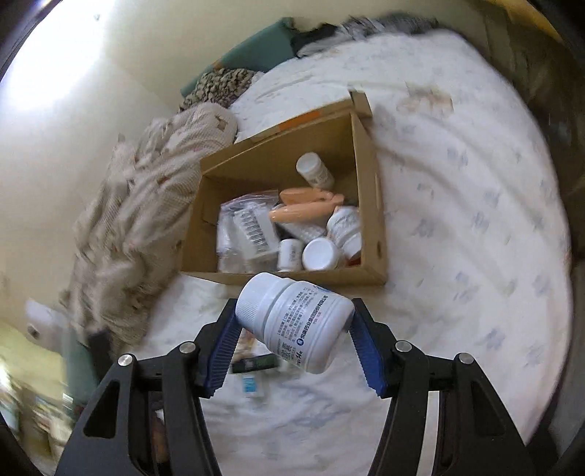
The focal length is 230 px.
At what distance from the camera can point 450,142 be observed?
231 mm

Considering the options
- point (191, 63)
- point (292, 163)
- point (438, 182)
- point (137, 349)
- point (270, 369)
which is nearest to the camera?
point (438, 182)

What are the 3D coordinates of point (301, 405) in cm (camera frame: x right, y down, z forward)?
(0.8, 19.4, 22.1)

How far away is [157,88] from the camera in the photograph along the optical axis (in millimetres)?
1134

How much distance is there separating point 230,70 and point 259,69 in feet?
0.498

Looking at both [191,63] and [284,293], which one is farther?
[191,63]

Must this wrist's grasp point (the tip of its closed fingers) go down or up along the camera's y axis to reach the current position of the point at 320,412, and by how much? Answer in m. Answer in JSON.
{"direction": "down", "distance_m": 0.156}

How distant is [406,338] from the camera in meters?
0.196

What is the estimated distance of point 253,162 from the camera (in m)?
0.332

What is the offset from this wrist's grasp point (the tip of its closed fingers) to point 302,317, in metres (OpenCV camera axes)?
(0.003, -0.005, -0.034)

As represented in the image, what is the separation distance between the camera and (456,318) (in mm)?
173

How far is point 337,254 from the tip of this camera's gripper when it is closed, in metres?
0.101

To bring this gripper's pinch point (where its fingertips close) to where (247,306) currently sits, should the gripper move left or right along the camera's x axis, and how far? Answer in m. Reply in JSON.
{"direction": "left", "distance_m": 0.024}

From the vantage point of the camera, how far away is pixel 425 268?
0.214m

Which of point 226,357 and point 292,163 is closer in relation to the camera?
point 226,357

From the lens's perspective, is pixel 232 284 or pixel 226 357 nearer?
pixel 226 357

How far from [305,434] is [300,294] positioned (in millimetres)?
222

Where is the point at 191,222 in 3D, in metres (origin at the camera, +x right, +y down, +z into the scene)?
(-0.171, -0.036, 0.347)

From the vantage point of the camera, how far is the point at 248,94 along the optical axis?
2.660ft

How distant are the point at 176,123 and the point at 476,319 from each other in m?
1.038

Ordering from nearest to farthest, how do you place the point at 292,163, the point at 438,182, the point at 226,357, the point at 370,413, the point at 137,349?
the point at 226,357, the point at 370,413, the point at 438,182, the point at 292,163, the point at 137,349

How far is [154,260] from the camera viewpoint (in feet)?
1.466

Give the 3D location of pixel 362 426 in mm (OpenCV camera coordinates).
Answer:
(72, 192, 172)

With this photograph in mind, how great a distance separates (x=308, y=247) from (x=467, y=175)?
0.219 metres

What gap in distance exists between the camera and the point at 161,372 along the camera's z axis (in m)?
0.063

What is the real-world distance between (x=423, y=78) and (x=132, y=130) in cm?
175.2

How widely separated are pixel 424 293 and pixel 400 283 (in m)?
0.030
